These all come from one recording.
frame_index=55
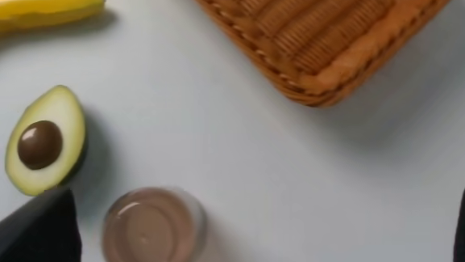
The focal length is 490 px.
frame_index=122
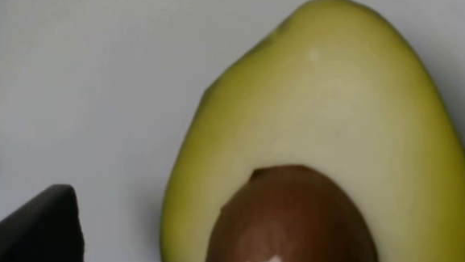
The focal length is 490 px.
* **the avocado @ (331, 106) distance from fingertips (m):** 0.031
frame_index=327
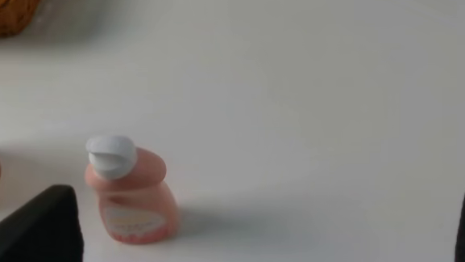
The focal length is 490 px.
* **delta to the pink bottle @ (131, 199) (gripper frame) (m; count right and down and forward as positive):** -0.078, +0.128, +0.173
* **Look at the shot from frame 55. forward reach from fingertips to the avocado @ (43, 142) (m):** 0.245
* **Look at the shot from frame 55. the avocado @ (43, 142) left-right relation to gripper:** left
